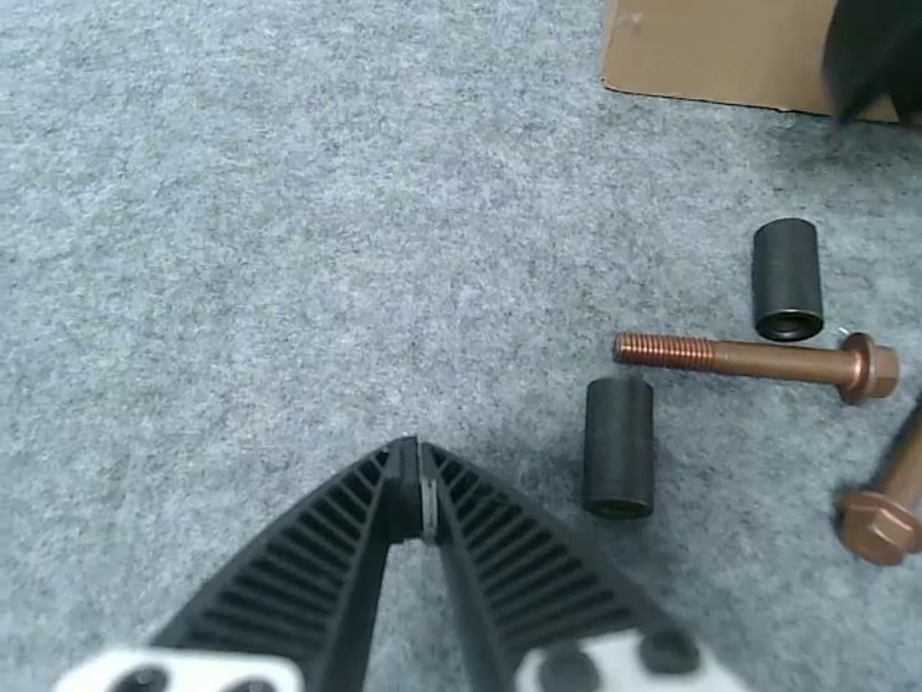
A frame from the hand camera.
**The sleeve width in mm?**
15

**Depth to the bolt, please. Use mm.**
149

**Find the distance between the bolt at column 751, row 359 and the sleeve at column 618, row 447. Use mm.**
39

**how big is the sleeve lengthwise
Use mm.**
30

